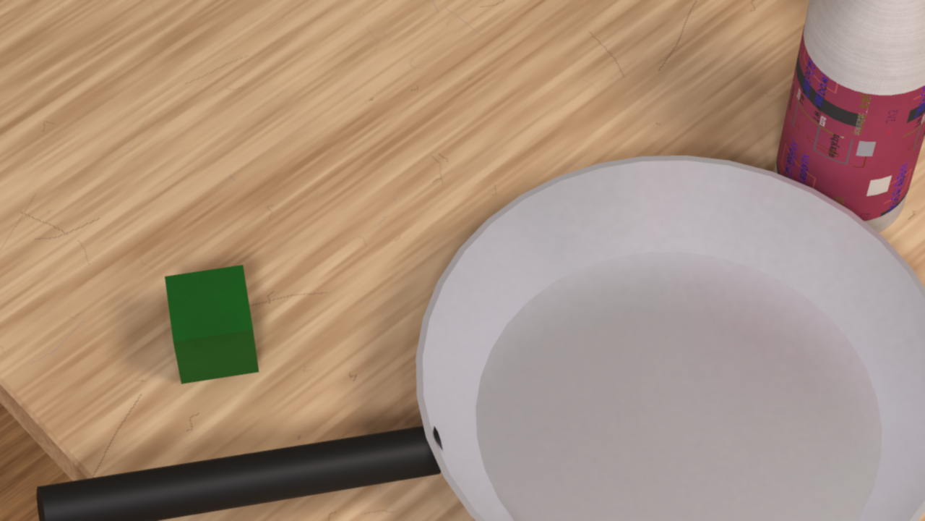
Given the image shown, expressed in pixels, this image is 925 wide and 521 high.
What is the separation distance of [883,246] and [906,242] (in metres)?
0.060

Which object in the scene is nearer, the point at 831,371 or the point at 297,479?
the point at 297,479

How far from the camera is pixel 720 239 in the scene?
102.3 cm

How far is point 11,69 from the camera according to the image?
1096 millimetres

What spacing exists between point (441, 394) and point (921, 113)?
25.3 cm

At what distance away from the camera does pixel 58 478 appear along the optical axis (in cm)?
179.4

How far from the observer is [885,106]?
95.3 centimetres

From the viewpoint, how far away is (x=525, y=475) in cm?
95.8

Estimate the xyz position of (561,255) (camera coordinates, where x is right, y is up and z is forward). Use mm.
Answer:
(47, 2, 1015)

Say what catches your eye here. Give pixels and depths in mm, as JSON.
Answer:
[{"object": "cube", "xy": [211, 324], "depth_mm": 964}]

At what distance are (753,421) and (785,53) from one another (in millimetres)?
227

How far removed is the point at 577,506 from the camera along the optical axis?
0.949 meters

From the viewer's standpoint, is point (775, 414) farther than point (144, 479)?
Yes

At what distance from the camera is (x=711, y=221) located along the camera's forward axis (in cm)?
102.0

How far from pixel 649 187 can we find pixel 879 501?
185mm

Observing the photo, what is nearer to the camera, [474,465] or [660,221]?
[474,465]

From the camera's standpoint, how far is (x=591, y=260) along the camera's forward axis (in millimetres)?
1023

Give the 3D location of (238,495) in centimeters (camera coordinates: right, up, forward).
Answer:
(-9.4, -9.8, 89.4)
